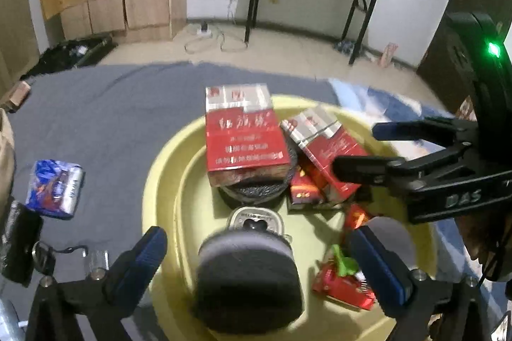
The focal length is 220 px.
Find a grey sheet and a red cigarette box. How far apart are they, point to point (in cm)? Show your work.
Grey sheet: at (109, 118), depth ≈ 22.2 cm
Red cigarette box: at (245, 142), depth ≈ 14.7 cm
Offset in the image plane ≈ 18.1 cm
Depth offset = 22.2 - 14.7 = 7.5 cm
Distance = √(offset in the image plane² + depth offset²) = √(18.1² + 7.5²) = 19.6 cm
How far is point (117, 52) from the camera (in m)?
1.204
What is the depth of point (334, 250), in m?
0.138
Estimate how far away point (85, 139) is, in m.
0.200
